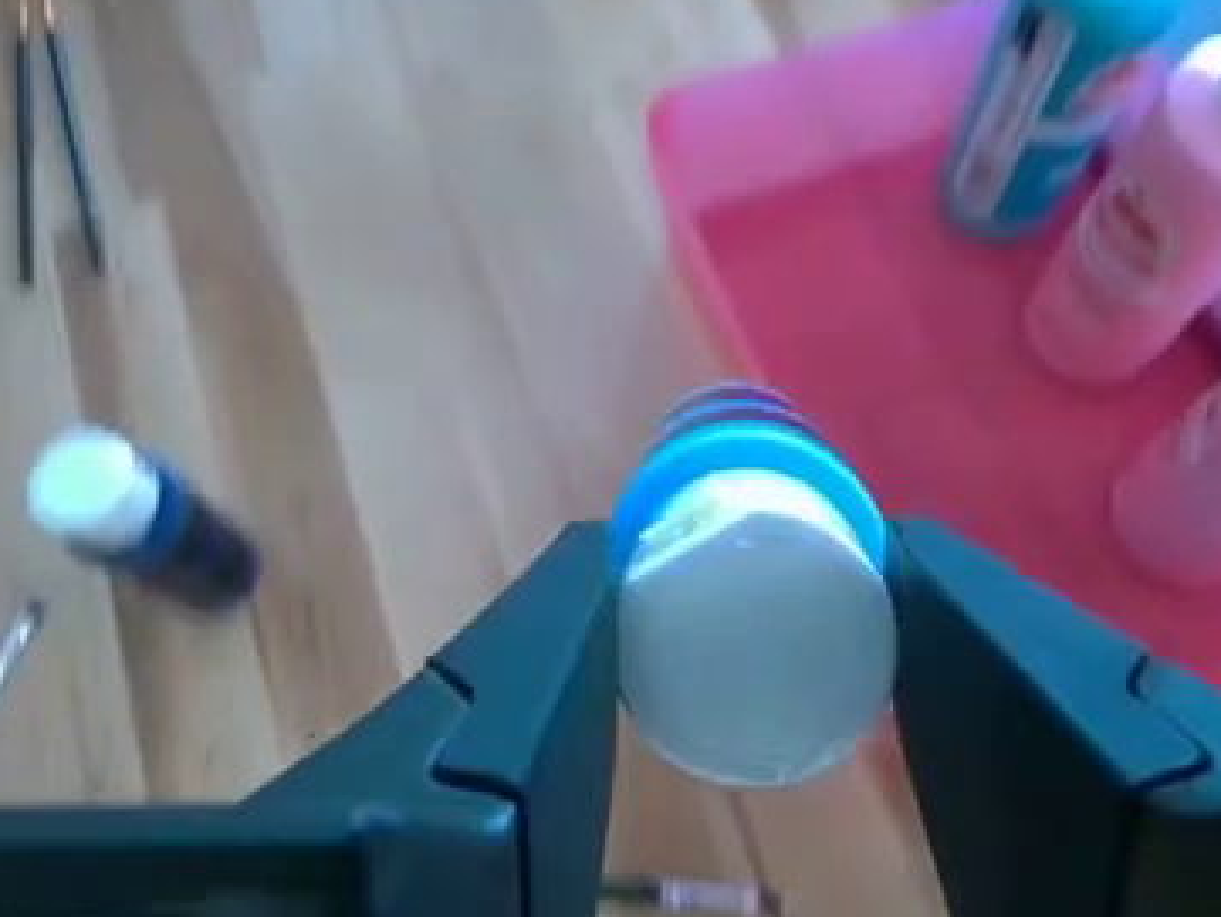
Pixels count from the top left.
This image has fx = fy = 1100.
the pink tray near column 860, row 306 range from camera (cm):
42.4
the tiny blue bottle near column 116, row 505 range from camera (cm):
29.2
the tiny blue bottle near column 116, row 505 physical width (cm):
3.1
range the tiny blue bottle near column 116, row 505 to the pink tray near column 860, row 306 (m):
0.266
